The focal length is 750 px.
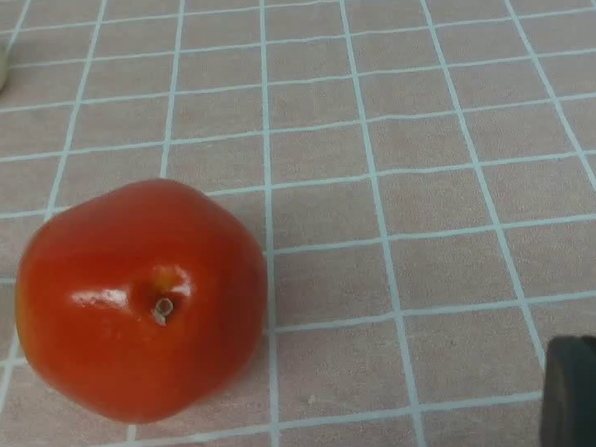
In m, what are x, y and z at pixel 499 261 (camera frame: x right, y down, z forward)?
(0.079, 0.015, 0.290)

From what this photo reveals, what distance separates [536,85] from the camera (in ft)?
1.192

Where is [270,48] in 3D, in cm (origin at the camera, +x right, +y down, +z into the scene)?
(-1.5, -9.6, 41.0)

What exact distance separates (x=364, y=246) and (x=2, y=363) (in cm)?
14.0

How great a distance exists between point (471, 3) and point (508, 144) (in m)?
0.121

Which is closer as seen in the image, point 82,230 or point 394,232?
point 82,230

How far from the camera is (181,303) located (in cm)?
21.1

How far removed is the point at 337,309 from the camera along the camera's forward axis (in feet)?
0.922

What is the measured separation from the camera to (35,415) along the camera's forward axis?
26.2 centimetres

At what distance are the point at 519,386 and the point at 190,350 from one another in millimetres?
115

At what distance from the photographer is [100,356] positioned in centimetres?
21.2

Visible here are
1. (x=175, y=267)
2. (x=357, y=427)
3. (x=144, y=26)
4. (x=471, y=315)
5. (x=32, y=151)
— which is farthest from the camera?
(x=144, y=26)

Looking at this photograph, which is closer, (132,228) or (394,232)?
(132,228)

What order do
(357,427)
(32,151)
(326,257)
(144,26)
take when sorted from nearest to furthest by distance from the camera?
1. (357,427)
2. (326,257)
3. (32,151)
4. (144,26)

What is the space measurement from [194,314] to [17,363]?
100 mm

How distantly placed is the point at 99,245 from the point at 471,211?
15.9cm

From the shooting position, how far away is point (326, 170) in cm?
33.7

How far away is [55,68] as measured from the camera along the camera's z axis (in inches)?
16.29

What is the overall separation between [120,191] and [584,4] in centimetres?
29.7

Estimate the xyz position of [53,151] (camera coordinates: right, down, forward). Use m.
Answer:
(-0.116, -0.034, 0.366)

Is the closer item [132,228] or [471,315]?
[132,228]

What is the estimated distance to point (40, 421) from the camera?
0.854ft

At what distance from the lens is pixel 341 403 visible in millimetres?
254
